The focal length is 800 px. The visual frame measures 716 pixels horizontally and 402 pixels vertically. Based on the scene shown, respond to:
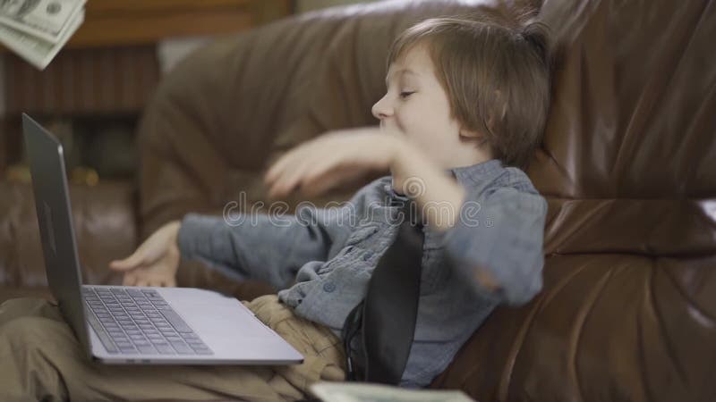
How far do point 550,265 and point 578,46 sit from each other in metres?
0.34

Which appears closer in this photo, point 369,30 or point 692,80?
point 692,80

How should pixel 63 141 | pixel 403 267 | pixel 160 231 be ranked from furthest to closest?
pixel 63 141, pixel 160 231, pixel 403 267

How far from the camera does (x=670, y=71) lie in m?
1.12

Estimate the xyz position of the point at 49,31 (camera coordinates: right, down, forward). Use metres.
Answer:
(-0.44, -0.24, 1.15)

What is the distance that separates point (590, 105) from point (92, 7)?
2.67m

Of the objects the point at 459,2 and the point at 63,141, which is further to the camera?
the point at 63,141

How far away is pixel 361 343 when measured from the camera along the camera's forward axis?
1.06 m

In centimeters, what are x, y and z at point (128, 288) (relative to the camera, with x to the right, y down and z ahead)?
(-35, 14, 123)

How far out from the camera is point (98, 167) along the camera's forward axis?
3908 mm

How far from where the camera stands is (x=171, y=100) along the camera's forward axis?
2.17 m

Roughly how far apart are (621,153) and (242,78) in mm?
1175

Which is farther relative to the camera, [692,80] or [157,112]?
[157,112]

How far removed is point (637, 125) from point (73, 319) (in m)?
0.80

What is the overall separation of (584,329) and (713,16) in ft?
1.51

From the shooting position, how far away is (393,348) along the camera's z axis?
3.41 feet

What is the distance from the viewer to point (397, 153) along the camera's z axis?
96 cm

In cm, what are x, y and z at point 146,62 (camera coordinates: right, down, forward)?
(-91, -60, 344)

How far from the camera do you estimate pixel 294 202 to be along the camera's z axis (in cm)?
181

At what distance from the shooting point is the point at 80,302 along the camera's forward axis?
2.91 ft

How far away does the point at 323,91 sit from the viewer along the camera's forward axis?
1843mm

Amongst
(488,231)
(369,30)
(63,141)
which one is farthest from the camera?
(63,141)

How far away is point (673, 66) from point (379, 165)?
0.47 m
